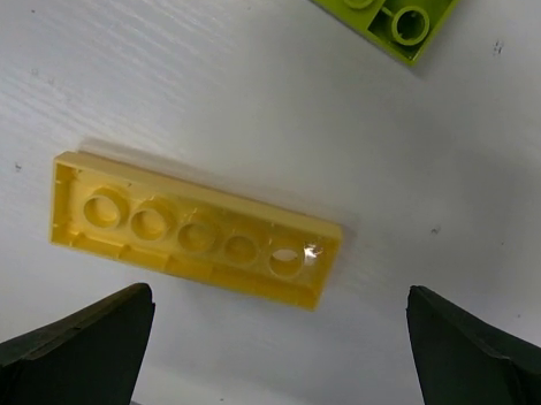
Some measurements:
Edge to edge, the long yellow lego near (122, 212) spans 32 mm.
The straight-line distance between the lime green lego near (396, 5) and the long yellow lego near (122, 212) is 103 mm.
Taking its longest dimension, the long yellow lego near (122, 212) measures about 94 mm.
Relative to the camera, the long yellow lego near (122, 212) sits at a depth of 149 mm.
